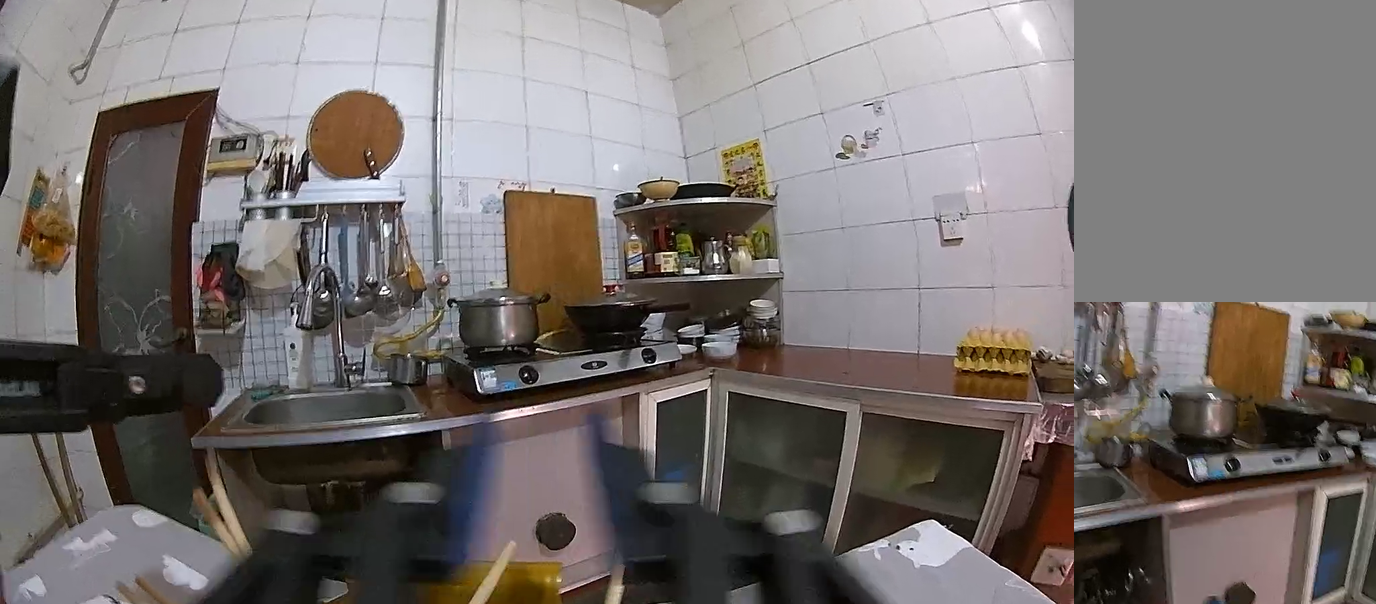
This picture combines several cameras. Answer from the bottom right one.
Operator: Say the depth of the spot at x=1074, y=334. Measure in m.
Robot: 1.168 m
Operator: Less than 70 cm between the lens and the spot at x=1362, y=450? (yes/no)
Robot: No
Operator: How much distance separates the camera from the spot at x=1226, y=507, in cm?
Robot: 109.2 cm
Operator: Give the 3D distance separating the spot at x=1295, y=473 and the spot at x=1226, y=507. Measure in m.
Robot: 0.313 m
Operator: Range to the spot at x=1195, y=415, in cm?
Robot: 115.4 cm
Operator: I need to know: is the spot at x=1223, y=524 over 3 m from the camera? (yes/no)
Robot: No
